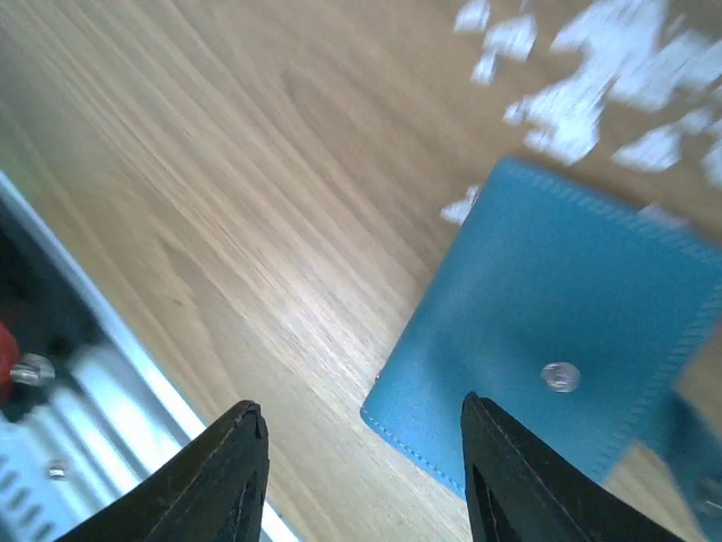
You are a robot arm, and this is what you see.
<question>For this image, determine the depth of the surface at x=387, y=303.
A: 17.5cm B: 11.8cm</question>
<answer>A</answer>
<question>For this image, determine the depth of the surface at x=255, y=378.
A: 19.1cm B: 8.9cm C: 41.0cm D: 4.2cm</question>
<answer>A</answer>
<question>For this image, determine the depth of the surface at x=80, y=333.
A: 21.1cm B: 66.9cm C: 37.5cm</question>
<answer>A</answer>
<question>For this image, determine the depth of the surface at x=501, y=142.
A: 16.2cm B: 33.2cm</question>
<answer>A</answer>
<question>For this image, determine the depth of the surface at x=307, y=323.
A: 35.6cm B: 18.4cm C: 68.9cm</question>
<answer>B</answer>
